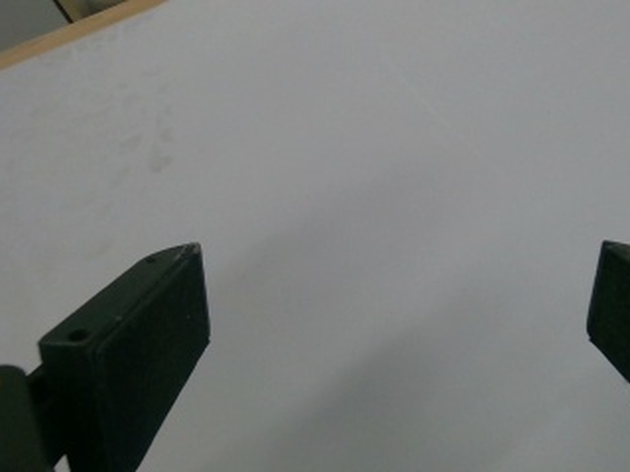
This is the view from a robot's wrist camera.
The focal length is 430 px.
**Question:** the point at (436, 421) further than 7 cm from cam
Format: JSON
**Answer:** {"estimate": true}

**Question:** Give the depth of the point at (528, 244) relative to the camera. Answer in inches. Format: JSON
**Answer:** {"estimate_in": 6.3}

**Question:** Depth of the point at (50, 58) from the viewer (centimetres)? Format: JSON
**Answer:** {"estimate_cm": 33.0}

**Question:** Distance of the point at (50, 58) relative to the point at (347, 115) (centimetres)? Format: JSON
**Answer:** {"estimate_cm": 24.6}

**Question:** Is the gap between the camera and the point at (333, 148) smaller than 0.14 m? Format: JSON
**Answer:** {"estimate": false}

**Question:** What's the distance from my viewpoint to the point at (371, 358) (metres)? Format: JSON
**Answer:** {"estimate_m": 0.148}

